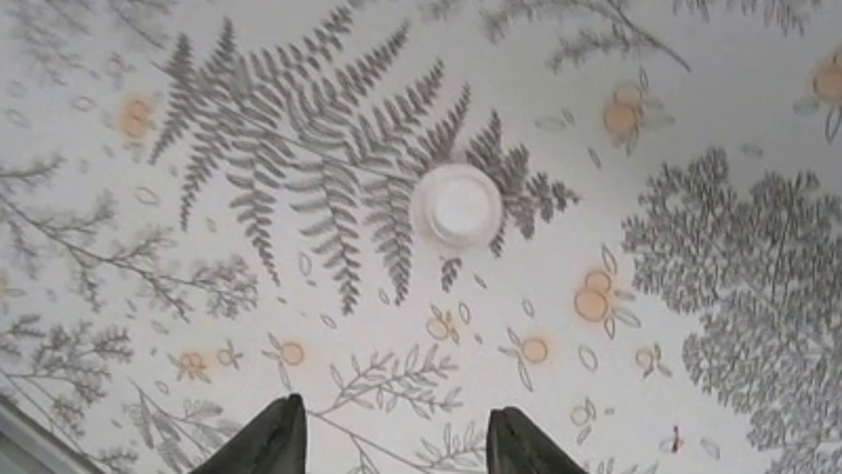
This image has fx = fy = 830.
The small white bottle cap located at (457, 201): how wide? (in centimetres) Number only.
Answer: 3.1
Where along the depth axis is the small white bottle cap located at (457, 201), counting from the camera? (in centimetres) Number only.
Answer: 28.0
